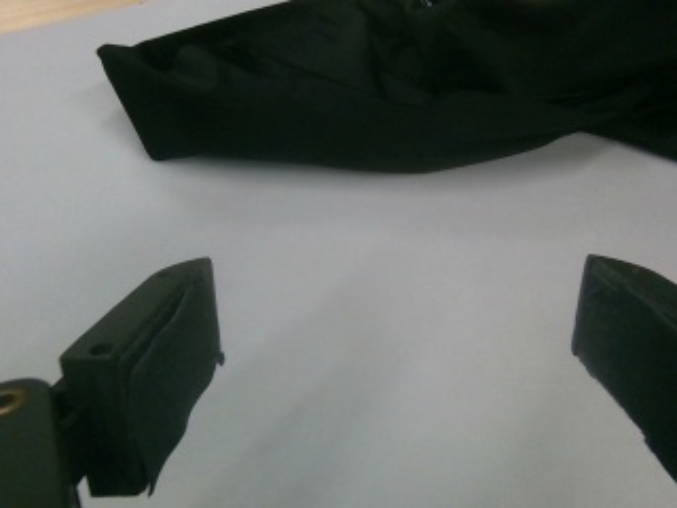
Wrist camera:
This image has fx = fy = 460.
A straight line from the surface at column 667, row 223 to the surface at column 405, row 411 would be 0.19 m long.
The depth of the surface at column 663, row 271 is 0.23 m.
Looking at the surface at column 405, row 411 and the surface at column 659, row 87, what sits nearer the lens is the surface at column 405, row 411.
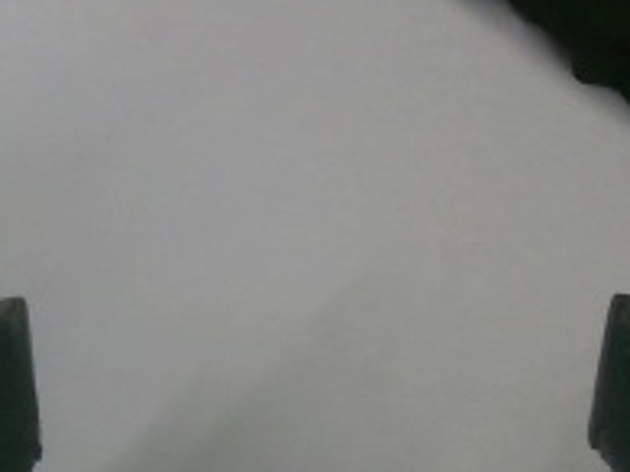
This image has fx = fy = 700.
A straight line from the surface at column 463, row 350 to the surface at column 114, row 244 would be 0.08 m long.
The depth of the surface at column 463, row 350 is 0.16 m.
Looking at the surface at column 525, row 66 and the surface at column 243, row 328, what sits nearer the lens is the surface at column 243, row 328.
